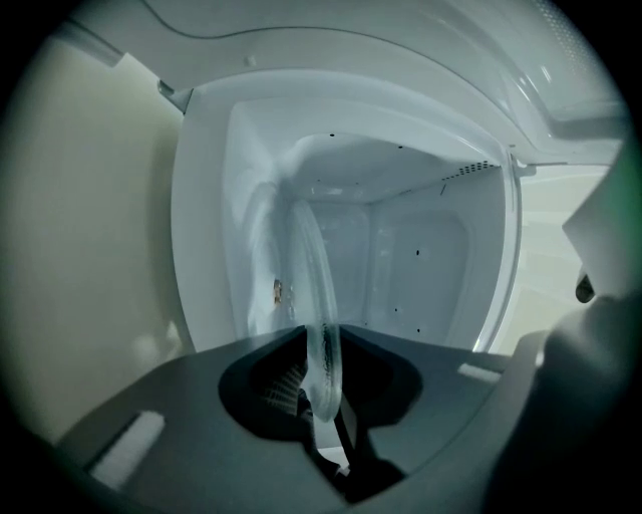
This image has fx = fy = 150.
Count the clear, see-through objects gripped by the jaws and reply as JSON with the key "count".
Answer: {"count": 1}
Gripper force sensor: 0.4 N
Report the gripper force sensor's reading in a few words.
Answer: 0.4 N
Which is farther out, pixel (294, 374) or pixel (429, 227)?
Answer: pixel (429, 227)
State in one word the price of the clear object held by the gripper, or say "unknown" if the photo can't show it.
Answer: Unknown
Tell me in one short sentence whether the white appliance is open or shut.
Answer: The white appliance is open.
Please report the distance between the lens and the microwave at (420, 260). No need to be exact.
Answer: 18 centimetres
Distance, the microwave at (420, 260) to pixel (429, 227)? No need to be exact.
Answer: 5 centimetres
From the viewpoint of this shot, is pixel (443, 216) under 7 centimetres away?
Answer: no
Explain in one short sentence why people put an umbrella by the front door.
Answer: It makes the umbrella easy to grab when going out in the rain.
